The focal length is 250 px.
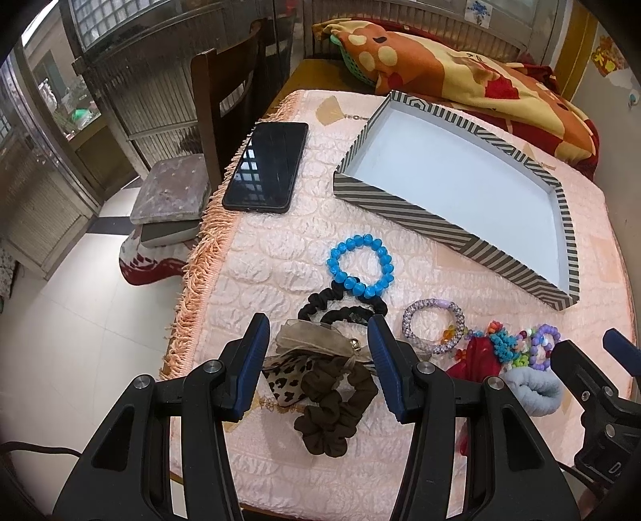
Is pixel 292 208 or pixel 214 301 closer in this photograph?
pixel 214 301

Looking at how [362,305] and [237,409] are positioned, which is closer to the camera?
[237,409]

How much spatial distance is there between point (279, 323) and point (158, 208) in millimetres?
623

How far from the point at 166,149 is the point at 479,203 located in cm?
112.4

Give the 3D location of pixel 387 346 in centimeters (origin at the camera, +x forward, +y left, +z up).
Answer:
(9.2, -2.8, -3.3)

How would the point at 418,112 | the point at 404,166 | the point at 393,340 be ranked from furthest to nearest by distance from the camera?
the point at 418,112 > the point at 404,166 > the point at 393,340

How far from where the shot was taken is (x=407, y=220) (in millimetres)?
226

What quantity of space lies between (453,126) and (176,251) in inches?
30.50

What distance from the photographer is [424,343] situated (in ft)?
0.57

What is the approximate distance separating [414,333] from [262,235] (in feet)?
0.54

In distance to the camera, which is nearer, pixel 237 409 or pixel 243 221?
pixel 237 409

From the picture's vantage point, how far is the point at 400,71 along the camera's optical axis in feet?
0.94

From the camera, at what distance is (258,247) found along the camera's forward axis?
0.749 feet

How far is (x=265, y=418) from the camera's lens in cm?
16.4

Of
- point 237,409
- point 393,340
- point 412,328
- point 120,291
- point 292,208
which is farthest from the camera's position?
point 120,291

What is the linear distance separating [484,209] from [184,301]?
35.0cm

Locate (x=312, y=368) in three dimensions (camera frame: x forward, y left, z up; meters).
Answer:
(0.167, 0.004, -0.077)

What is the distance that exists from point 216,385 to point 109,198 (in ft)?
6.94

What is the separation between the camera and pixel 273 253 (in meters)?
0.23

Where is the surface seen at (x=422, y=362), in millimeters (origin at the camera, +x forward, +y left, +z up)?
(78, -38, -36)

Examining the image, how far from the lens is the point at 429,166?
27.7 centimetres

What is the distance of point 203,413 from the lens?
56mm

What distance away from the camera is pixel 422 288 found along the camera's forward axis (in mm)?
211
